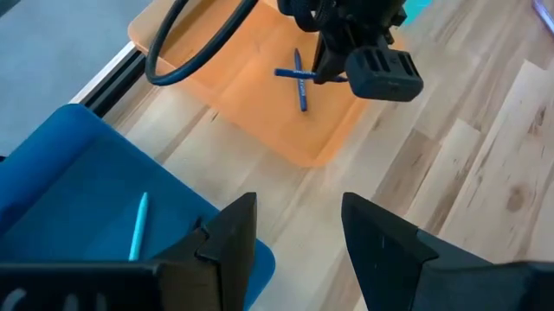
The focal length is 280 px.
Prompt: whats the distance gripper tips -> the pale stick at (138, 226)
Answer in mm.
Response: Around 254mm, I'd say.

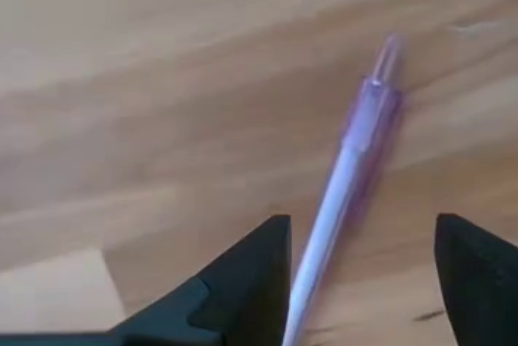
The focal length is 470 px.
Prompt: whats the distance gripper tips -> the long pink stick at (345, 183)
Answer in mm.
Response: Around 36mm, I'd say.

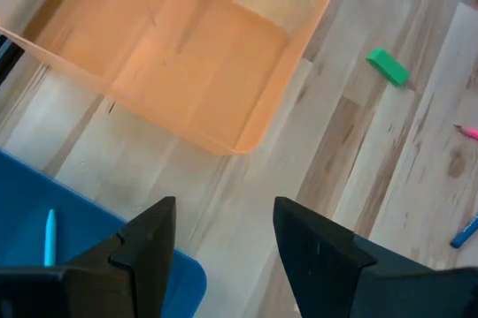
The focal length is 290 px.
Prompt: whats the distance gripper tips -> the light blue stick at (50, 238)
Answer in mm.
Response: Around 221mm, I'd say.

